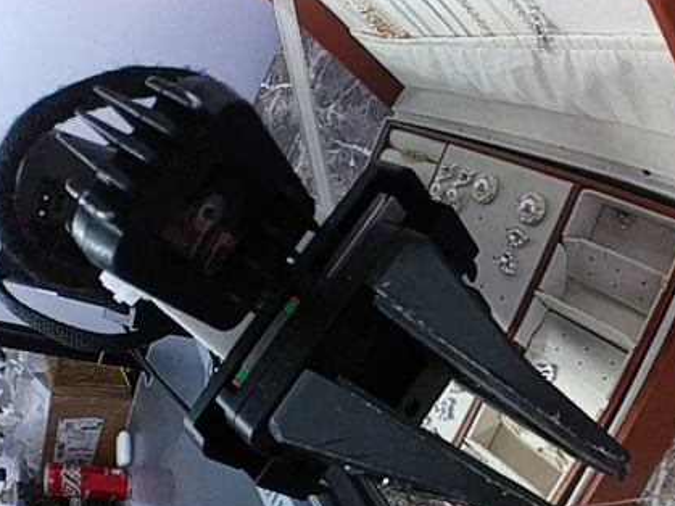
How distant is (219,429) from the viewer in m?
0.148

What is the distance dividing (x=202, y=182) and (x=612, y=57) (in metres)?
0.155

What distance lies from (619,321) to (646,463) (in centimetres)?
6.5

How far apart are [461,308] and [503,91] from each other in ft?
0.496

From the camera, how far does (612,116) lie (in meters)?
0.205

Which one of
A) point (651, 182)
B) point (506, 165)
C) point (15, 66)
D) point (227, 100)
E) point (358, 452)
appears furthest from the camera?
point (15, 66)

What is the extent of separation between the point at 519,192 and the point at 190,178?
0.192 metres

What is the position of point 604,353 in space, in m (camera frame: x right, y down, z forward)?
(0.108, 0.040, 0.202)

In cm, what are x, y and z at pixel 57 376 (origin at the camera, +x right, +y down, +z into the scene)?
(-47.4, 19.8, 83.1)

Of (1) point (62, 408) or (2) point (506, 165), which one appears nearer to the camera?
(2) point (506, 165)

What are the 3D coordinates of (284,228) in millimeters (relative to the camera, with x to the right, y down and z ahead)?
(-11, -5, 111)

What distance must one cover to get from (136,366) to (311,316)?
832mm

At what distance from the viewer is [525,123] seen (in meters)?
0.251

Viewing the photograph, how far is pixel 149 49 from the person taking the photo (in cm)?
69.0

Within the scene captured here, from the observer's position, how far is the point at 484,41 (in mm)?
221

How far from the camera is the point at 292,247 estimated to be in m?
0.117

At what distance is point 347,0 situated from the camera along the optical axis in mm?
274

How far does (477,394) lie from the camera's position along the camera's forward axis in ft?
0.420

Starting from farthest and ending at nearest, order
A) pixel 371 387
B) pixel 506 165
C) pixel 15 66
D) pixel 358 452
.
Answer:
pixel 15 66 → pixel 506 165 → pixel 371 387 → pixel 358 452

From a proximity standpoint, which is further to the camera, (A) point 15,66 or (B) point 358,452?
(A) point 15,66

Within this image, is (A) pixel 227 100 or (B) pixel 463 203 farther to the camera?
(B) pixel 463 203

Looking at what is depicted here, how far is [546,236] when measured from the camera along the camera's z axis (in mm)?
226

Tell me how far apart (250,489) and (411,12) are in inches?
17.37
